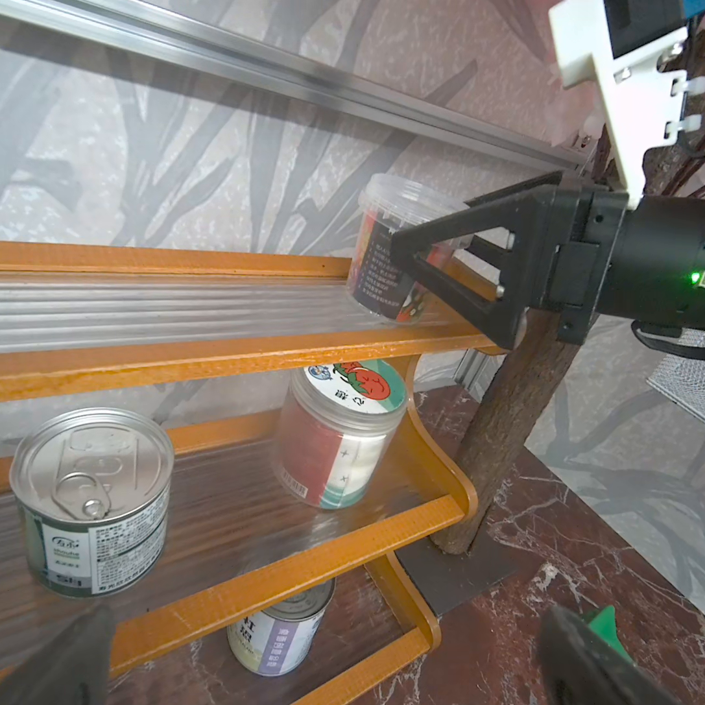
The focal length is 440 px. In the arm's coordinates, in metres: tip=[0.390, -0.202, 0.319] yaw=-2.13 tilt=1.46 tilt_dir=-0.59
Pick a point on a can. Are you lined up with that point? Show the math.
Can: at (93, 499)
Spot straight below the gripper: below the image
Gap right in the image ≈ -0.090 m
Gap up in the image ≈ 0.096 m
Image right, in the arm's axes = (cos(yaw), sin(yaw)) = (cos(-2.13), sin(-2.13)) = (-0.531, -0.848)
Image up, in the arm's axes = (-sin(yaw), cos(yaw)) = (0.848, -0.531)
Move = gap right × image right + gap up × image up = -0.090 × (-0.531, -0.848) + 0.096 × (0.848, -0.531) = (0.129, 0.025) m
Goal = tip + move = (0.390, -0.202) + (0.129, 0.025) = (0.519, -0.177) m
Distance to move = √(0.129² + 0.025²) = 0.131 m
Lined up (within 0.02 m)? 0.131 ≥ 0.02, so no
